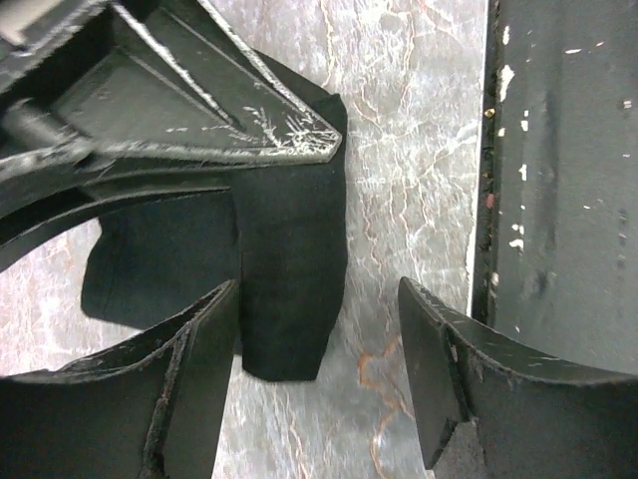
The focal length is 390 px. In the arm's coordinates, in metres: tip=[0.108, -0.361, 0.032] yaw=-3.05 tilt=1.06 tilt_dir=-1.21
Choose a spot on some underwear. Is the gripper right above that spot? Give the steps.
Underwear: pixel (290, 289)
Spot straight below the gripper: (325, 289)
Error right in the picture ≈ -0.011 m
Error up in the picture ≈ 0.000 m
Picture right, in the arm's axes = (cos(yaw), sin(yaw)) = (cos(-3.05), sin(-3.05)) = (-0.996, -0.091)
Picture up, in the arm's axes = (-sin(yaw), cos(yaw)) = (0.091, -0.996)
Move = error right × picture right + error up × picture up = -0.011 × (-0.996, -0.091) + 0.000 × (0.091, -0.996) = (0.011, 0.001) m
Target = tip + move = (0.108, -0.361) + (0.011, 0.001) = (0.119, -0.360) m
Length of the move = √(0.011² + 0.001²) = 0.011 m
Lined up (within 0.02 m)? 0.011 < 0.02, so yes
